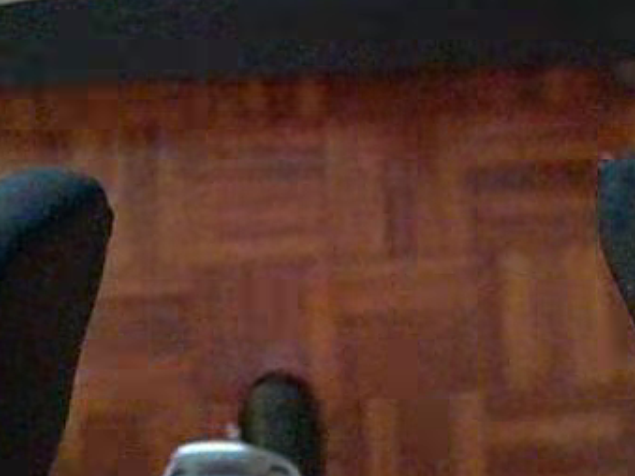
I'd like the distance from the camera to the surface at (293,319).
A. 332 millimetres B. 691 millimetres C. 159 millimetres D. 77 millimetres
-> B
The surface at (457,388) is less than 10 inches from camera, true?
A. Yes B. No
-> B
